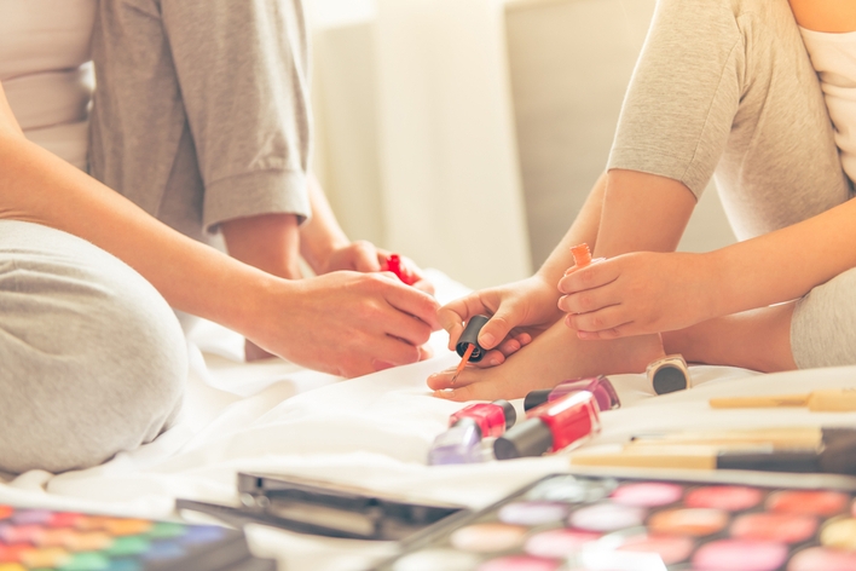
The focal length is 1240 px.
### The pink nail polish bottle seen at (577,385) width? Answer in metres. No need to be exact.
Something like 0.03 metres.

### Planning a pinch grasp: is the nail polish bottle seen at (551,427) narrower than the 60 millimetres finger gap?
Yep.

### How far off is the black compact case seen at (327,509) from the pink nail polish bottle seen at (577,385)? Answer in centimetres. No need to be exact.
Estimated: 26 centimetres.

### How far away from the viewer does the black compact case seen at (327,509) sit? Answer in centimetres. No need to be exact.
Its depth is about 66 centimetres.

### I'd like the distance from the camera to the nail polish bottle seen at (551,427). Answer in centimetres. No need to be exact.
I'd estimate 75 centimetres.

